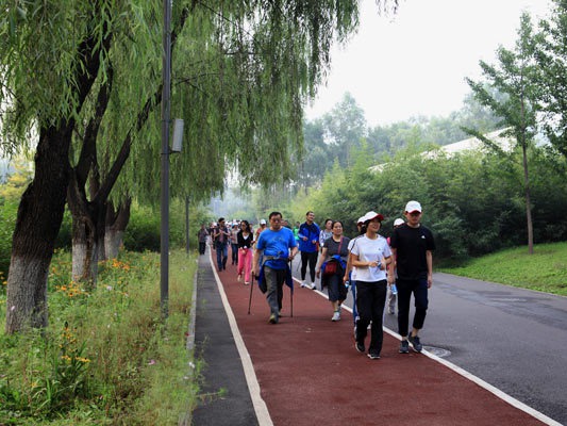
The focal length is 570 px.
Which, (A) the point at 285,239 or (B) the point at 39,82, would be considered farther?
(A) the point at 285,239

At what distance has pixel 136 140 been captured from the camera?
1055cm

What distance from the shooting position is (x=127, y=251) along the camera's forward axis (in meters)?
26.4

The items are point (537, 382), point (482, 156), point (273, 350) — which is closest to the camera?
point (537, 382)

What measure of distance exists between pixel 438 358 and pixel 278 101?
6.01 m

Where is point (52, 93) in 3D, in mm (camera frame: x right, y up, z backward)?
(-2287, 1186, -5713)

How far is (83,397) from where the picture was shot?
5.17m

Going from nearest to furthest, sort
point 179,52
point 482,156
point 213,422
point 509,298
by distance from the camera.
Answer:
point 213,422 < point 179,52 < point 509,298 < point 482,156

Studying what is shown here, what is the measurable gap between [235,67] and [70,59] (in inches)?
214

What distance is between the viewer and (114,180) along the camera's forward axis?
11703 millimetres

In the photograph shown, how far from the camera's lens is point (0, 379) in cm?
515

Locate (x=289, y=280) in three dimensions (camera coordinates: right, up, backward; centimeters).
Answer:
(12, -123, -1045)

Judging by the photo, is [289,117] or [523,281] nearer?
[289,117]

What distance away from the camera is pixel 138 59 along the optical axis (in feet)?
20.3

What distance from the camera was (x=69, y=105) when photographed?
6.52m

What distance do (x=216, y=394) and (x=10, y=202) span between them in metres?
15.6

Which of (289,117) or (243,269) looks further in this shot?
(243,269)

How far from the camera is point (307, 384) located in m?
6.24

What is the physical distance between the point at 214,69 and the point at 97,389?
7614mm

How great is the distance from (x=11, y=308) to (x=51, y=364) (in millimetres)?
2356

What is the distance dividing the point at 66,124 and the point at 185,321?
3.84m

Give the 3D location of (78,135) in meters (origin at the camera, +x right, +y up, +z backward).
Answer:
(-4.70, 1.77, -13.19)

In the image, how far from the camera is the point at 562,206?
26864 mm
